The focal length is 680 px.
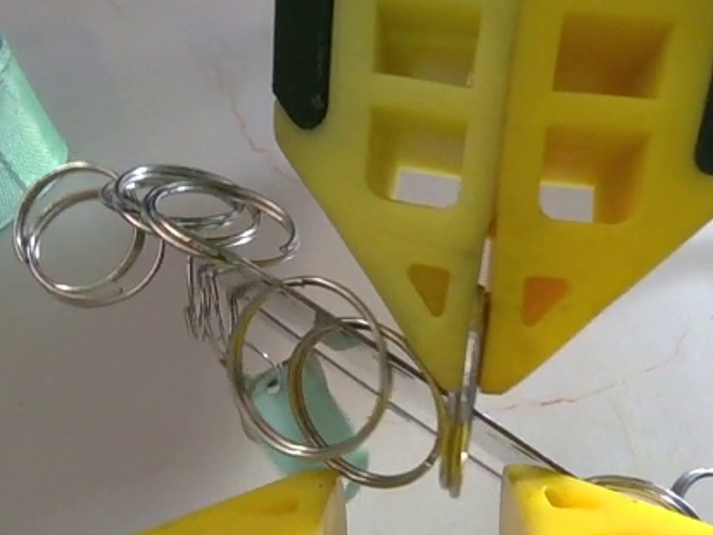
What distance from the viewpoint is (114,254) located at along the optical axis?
364 mm

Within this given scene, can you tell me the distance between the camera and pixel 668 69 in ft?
0.207

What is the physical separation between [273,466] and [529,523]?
0.695ft

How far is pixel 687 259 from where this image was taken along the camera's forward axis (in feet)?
1.022

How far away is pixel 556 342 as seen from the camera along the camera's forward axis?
7.4cm

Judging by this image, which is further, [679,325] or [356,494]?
[679,325]

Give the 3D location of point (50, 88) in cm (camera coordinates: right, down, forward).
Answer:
(-20.8, -12.2, 47.7)

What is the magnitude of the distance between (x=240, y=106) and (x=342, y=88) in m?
0.382

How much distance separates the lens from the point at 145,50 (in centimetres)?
49.3

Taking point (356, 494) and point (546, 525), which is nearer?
point (546, 525)

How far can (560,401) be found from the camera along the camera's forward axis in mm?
275

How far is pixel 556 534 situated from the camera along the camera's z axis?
7.1 cm

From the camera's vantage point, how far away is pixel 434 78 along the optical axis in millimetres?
77

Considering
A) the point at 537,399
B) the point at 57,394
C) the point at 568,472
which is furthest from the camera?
the point at 57,394

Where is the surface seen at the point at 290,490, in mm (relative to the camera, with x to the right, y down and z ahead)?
(-8, 27, 85)

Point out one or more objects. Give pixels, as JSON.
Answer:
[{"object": "keyring", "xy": [187, 209]}]

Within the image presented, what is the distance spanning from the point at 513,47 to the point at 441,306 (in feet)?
0.095

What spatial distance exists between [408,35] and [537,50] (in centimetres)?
1.4
